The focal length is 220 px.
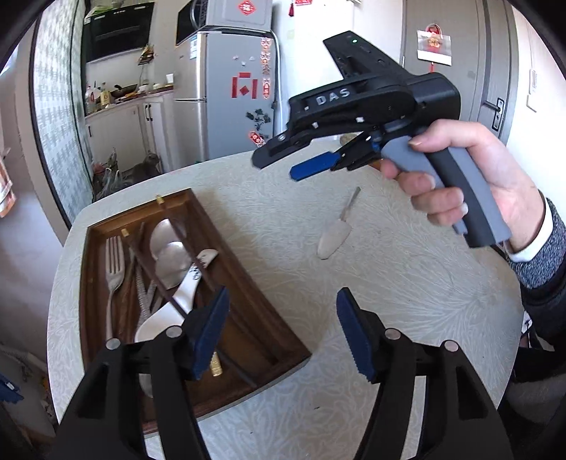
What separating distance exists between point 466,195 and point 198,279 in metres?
0.221

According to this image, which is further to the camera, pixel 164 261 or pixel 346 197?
pixel 346 197

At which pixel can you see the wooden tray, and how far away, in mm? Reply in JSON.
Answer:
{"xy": [248, 280], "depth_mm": 182}

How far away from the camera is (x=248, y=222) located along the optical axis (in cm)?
28.7

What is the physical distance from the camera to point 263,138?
1018 mm

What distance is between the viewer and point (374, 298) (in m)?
0.202

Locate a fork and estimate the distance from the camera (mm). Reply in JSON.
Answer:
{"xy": [114, 262], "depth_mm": 192}

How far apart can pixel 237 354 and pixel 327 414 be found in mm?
85

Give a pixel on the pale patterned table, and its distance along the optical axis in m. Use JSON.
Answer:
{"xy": [407, 283], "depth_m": 0.217}

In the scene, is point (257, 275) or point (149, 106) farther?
point (149, 106)

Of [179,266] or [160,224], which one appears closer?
[179,266]

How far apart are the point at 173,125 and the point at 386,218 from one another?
1.200 metres

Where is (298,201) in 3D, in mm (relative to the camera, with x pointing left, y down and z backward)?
(-27, -51, -335)

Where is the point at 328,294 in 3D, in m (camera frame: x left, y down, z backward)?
(-0.046, 0.060, -0.206)

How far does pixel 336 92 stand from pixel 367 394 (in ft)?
0.707

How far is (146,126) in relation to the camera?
1494 millimetres

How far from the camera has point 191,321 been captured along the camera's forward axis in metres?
0.082

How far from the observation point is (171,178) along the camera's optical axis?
1.274ft

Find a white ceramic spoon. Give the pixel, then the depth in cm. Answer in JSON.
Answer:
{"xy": [170, 311], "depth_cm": 14.7}

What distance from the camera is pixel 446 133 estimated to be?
9.4 centimetres

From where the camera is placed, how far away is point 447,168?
10.5 cm
